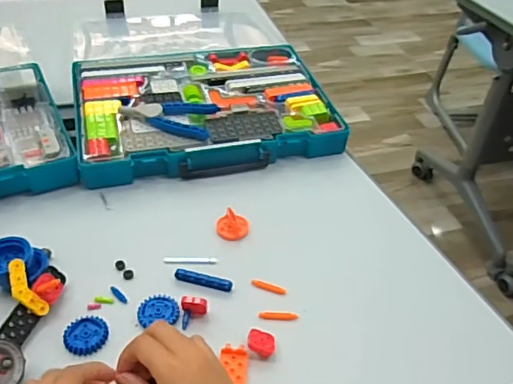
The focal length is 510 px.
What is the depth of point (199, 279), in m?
0.53
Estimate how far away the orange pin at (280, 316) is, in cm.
50.7
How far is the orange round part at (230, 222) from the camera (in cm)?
59.1
